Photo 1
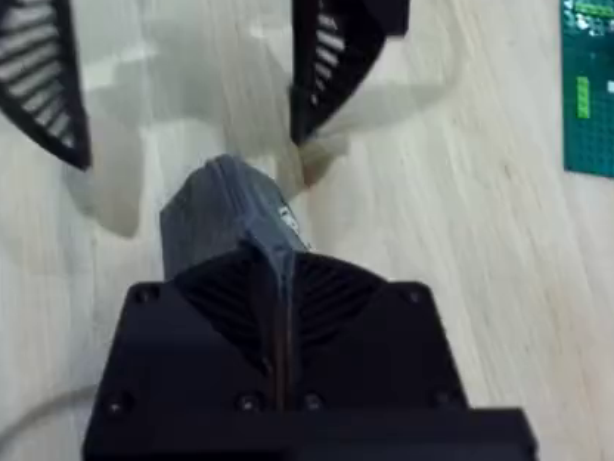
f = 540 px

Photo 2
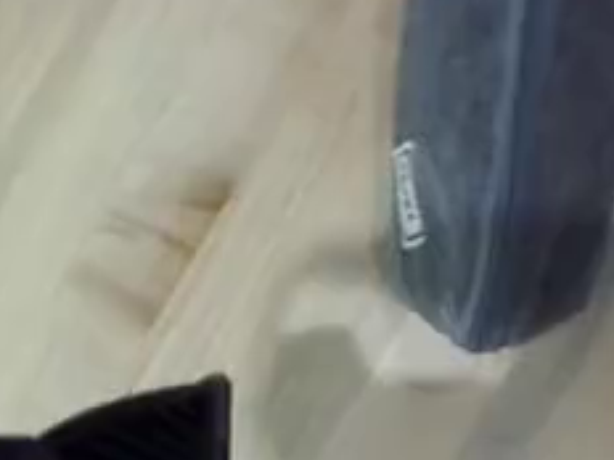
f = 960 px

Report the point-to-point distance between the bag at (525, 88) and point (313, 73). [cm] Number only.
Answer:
12.1
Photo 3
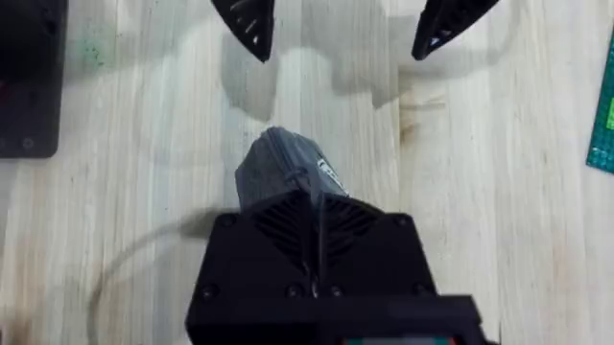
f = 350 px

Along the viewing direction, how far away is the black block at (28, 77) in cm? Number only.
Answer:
27.3
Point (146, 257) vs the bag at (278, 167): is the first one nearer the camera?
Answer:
No
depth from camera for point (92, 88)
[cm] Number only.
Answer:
29.0
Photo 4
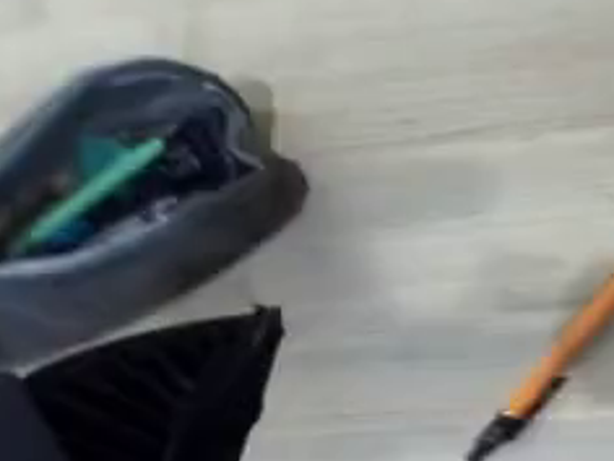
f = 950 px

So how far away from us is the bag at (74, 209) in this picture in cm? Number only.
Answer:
52.9
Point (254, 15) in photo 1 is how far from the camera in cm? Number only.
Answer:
37.9
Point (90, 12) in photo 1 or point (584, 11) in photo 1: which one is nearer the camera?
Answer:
point (90, 12) in photo 1
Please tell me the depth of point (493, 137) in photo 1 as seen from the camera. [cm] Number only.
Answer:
39.5
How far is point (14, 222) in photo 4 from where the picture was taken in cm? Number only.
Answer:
52.2
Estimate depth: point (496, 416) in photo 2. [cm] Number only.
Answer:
38.6
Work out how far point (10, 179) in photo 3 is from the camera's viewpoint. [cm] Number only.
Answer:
27.5
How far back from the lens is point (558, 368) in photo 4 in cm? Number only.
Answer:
46.0
